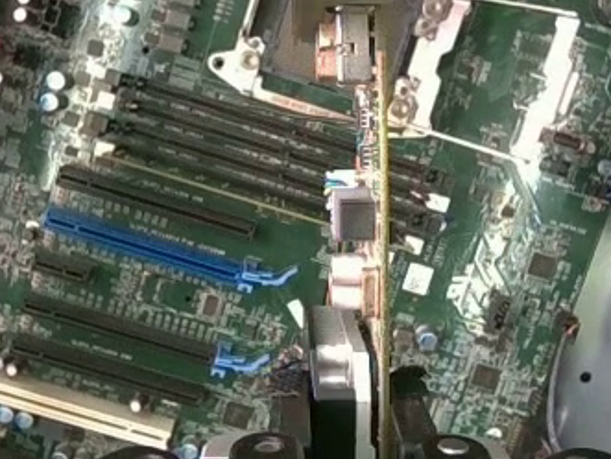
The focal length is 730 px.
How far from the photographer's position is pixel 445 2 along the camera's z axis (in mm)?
307

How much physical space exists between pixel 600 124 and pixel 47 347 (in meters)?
0.272

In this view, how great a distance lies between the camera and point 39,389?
1.092ft

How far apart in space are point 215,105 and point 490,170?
5.00 inches

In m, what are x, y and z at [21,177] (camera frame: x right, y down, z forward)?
(-0.127, -0.023, 0.324)

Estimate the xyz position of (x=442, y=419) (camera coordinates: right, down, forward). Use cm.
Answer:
(6.4, 8.9, 34.8)

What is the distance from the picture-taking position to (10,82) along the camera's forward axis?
314mm

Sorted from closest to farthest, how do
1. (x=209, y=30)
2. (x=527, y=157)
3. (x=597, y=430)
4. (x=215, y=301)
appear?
(x=527, y=157), (x=209, y=30), (x=215, y=301), (x=597, y=430)

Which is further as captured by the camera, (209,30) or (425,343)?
(425,343)

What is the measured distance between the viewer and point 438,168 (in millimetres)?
326

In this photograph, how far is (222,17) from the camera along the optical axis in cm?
31.1

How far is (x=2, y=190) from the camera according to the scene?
1.066 ft

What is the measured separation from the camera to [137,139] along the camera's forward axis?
31.6 centimetres

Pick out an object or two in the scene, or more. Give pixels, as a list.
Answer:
- gpu [366, 211]

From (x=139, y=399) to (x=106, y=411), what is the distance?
0.016 m

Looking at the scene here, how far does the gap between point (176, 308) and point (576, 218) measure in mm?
188

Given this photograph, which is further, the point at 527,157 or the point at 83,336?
the point at 83,336

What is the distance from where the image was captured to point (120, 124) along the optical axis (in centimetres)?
31.2
